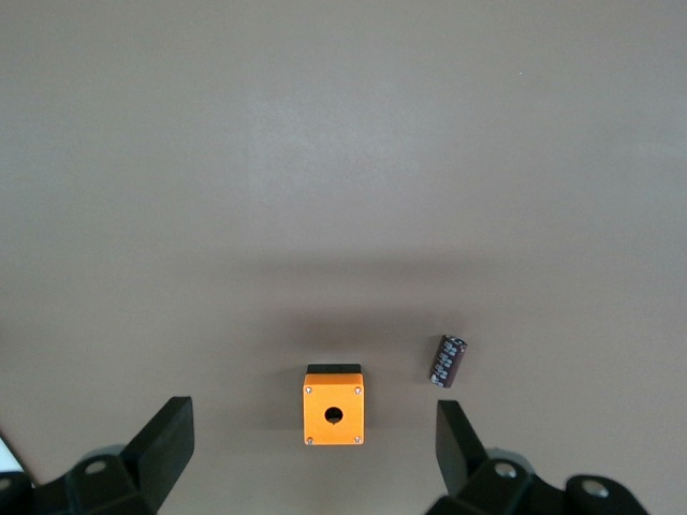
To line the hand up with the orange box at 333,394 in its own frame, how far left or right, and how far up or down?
Left: 0.2 cm; down: 14.1 cm

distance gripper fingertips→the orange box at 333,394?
Approximately 35.2 cm

